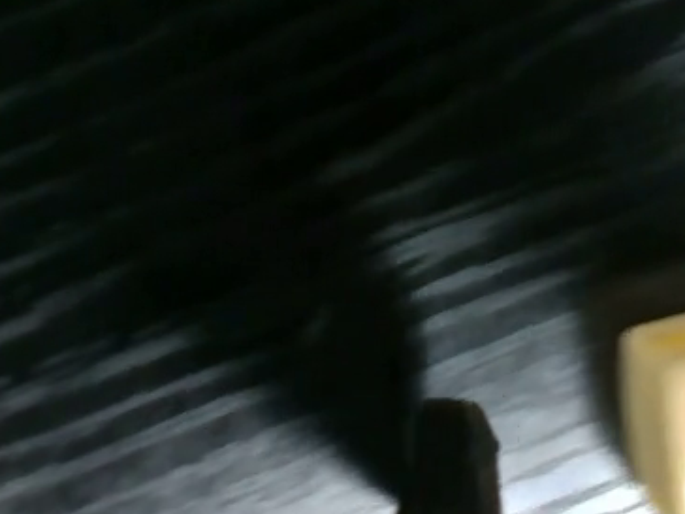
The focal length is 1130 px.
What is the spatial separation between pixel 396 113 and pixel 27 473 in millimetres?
54

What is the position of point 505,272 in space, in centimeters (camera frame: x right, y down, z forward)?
(1.8, 0.2, 12.4)

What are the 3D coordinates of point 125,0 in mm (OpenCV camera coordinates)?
(-21, -25, 109)

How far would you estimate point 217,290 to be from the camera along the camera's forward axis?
119 millimetres

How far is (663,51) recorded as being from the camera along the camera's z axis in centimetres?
11.9

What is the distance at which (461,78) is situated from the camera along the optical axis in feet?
0.383

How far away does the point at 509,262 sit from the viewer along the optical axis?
0.123 metres

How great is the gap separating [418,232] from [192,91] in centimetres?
2.8

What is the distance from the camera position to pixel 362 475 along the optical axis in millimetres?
128

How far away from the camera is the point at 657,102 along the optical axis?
121 mm

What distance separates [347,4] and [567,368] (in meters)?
0.048

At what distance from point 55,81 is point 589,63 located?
55mm

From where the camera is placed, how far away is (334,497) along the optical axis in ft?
0.423

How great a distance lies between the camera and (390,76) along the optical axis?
0.379ft

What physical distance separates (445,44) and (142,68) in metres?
0.031

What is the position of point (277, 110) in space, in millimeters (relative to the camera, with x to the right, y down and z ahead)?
(-7, -15, 115)

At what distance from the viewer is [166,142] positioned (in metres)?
0.114

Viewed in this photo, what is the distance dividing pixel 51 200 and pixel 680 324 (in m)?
0.068
